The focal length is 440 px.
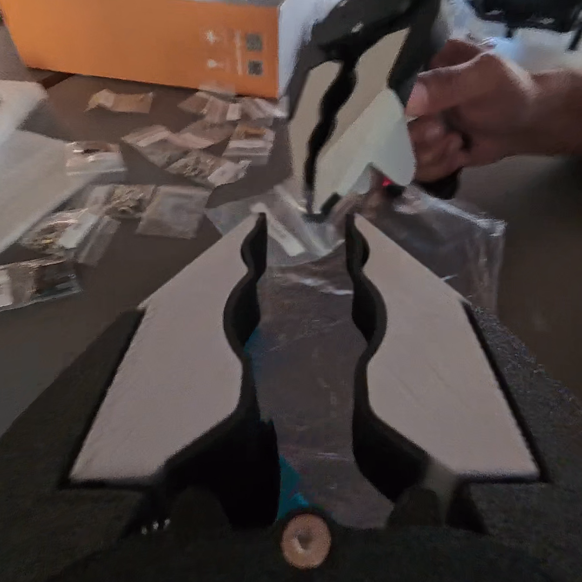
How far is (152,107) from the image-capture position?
42.8cm

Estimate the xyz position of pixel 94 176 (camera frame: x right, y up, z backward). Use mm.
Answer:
(-155, 92, -349)

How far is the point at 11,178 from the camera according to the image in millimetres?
340

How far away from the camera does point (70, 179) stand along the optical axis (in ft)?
1.124

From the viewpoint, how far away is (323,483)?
0.209 m

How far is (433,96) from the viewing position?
0.244 metres

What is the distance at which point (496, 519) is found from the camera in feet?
0.193

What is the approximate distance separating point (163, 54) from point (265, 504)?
16.71 inches

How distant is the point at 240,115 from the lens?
41.8 cm

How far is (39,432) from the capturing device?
0.072m

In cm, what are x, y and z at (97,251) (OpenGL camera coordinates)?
(-12.8, 2.8, -29.7)

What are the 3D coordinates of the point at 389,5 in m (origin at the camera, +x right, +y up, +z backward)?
(0.050, 0.145, -0.208)

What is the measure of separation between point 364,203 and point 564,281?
0.505 ft

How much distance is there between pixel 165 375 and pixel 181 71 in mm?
445

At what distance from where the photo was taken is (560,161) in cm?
38.9
